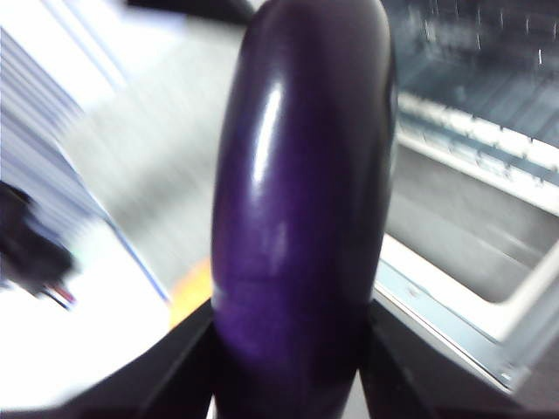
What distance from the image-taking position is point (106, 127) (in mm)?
656

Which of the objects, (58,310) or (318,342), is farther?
(58,310)

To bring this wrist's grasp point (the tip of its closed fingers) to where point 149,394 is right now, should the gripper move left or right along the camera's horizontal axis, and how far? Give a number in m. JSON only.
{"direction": "left", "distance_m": 0.025}

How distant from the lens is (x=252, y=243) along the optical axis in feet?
0.253

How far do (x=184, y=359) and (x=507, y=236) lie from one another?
325 mm

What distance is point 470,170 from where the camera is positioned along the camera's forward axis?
0.379 metres

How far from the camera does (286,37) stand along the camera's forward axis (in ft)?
0.236

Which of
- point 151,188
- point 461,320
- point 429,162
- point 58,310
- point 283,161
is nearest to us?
point 283,161

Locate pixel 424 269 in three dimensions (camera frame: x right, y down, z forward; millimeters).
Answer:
(119, 53, 339)

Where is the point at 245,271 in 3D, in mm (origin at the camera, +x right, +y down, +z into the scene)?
(-8, 13, 79)

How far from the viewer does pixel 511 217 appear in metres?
0.340

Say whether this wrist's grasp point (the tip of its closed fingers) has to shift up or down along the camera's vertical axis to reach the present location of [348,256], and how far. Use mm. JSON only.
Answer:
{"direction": "up", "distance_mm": 20}

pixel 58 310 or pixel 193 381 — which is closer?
pixel 193 381

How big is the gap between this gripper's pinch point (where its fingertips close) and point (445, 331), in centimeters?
22.9

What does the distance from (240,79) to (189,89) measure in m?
0.595

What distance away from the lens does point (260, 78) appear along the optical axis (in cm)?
7.3

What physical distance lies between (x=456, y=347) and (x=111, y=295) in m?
0.358

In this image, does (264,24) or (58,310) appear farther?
(58,310)

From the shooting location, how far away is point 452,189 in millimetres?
374

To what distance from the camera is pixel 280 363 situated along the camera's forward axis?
82 mm

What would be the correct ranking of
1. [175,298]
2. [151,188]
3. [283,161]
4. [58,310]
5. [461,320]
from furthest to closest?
[151,188], [58,310], [175,298], [461,320], [283,161]

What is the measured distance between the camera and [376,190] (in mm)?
79

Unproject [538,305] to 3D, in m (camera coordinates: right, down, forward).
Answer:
(0.189, 0.073, 0.297)

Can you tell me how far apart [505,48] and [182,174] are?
38.5 cm

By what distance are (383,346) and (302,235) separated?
3.3cm

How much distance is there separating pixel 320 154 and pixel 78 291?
1.576 ft

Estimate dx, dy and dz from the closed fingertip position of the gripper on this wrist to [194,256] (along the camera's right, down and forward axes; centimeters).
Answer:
(-10.3, 2.3, 31.2)
